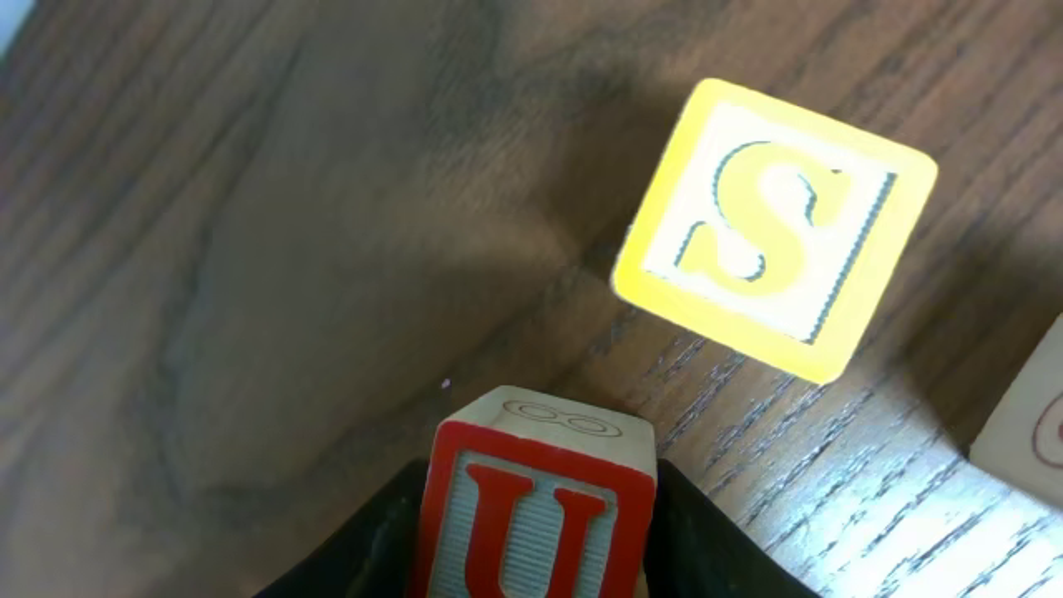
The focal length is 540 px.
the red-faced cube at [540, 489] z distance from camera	7.0 cm.
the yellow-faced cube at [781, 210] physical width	3.0 cm.
